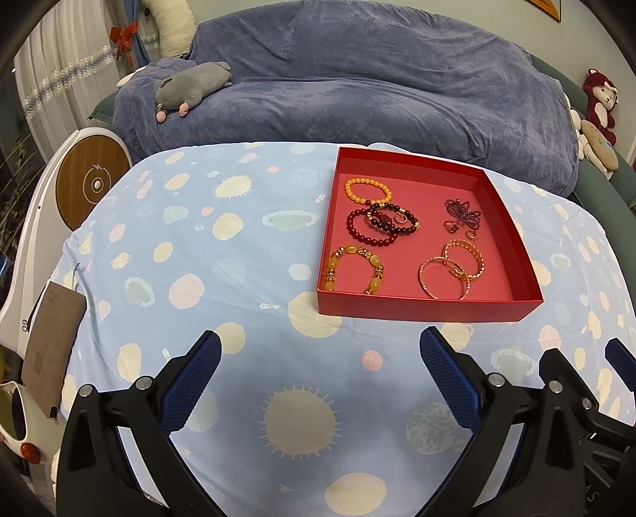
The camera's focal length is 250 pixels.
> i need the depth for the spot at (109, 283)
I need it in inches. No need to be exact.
10
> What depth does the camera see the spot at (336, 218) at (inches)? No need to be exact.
12
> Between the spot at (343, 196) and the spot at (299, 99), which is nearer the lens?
spot at (343, 196)
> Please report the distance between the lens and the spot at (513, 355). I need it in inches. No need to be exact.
7
